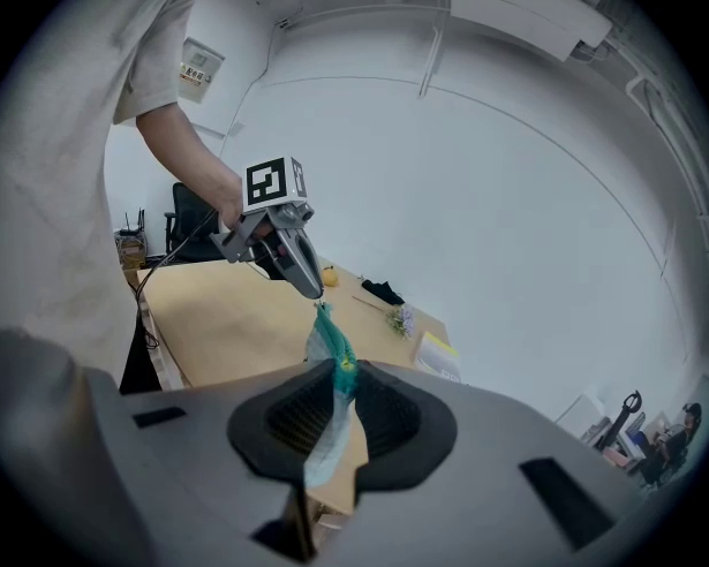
The camera is separated from the spot at pixel (257,141) by 118.9 cm.
Seen from the camera, the spot at pixel (415,130) lies at a depth of 80.8 cm.
The straight-line distance between the spot at pixel (258,314) and the spot at pixel (257,141) is 169.4 cm.
The spot at pixel (415,130) and the spot at pixel (413,136) sit about 4.5 cm from each other.
The depth of the spot at pixel (355,175) is 99.2 cm.
